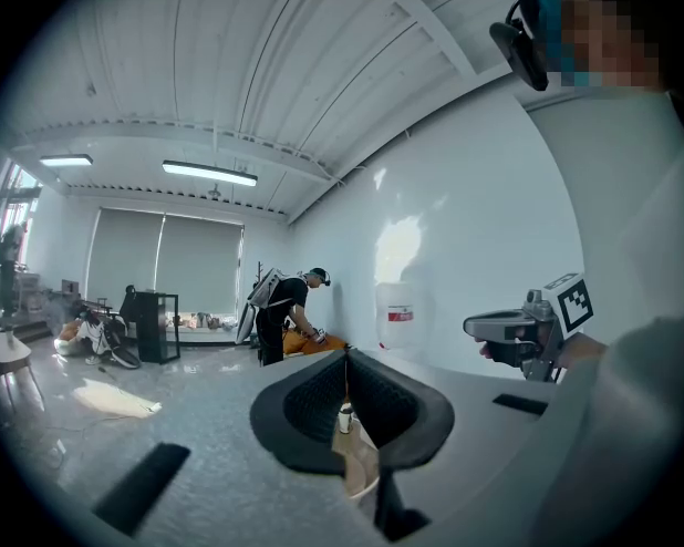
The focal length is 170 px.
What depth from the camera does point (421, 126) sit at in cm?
116.3

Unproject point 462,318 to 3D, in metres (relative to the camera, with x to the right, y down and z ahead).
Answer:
(0.772, 0.295, 0.922)

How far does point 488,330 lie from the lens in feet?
0.59

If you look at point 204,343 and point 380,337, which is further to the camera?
point 204,343

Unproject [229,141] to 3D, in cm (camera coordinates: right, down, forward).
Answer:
(-127.0, -147.5, 135.3)

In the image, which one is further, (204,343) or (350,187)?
(204,343)

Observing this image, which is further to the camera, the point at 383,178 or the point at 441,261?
the point at 383,178

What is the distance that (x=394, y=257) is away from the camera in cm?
140.8

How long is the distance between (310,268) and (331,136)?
77.88 inches

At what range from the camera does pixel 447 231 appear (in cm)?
103.4

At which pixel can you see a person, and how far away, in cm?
(287, 308), 163.8 cm

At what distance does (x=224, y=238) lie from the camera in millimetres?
3140

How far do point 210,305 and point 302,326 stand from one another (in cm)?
262.0

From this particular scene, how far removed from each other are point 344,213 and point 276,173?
1251 millimetres

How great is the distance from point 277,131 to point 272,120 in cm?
15.6

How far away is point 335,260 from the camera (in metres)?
2.19

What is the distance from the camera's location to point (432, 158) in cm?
110.7

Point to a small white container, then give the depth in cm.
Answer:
(345, 418), 75.1 cm

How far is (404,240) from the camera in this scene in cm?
133.4
